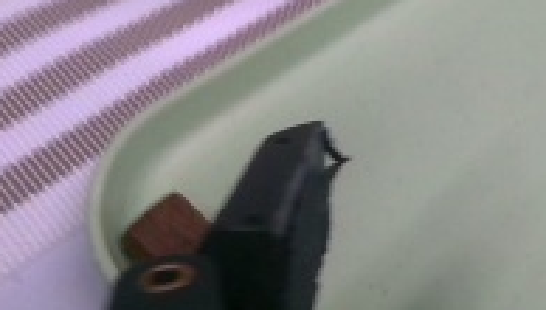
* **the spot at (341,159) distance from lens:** 16.2 centimetres
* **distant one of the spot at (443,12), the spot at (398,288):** the spot at (443,12)
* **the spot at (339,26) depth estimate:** 18.5 centimetres
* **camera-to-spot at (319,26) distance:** 18.1 centimetres
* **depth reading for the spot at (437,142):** 16.6 centimetres
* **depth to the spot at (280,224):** 7.5 centimetres
